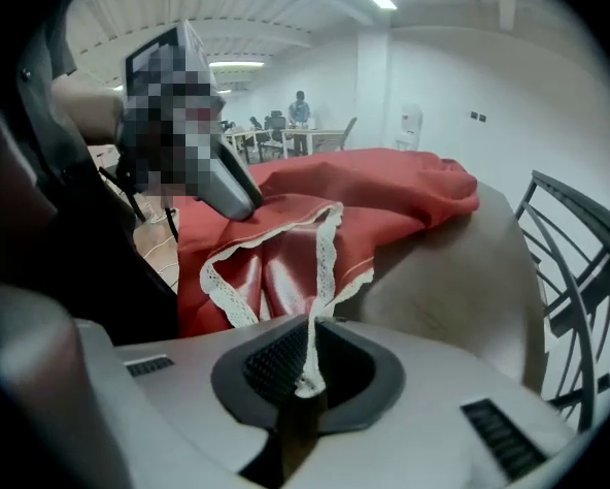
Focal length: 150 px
Query: Distance of the surface at (297, 109) from the lens? Use a full sentence.
Result: By my estimate, the surface at (297, 109) is 2.84 m from the camera.
Query: Which is closest to the camera between the surface at (332, 102) and the surface at (364, 105)? Use a full sentence.
Result: Looking at the surface at (332, 102) and the surface at (364, 105), what sits nearer the lens is the surface at (364, 105).
Query: Straight-line distance, the surface at (364, 105) to the surface at (275, 105)? Use a full sentence.
Result: The segment joining the surface at (364, 105) and the surface at (275, 105) has a length of 3.29 m.
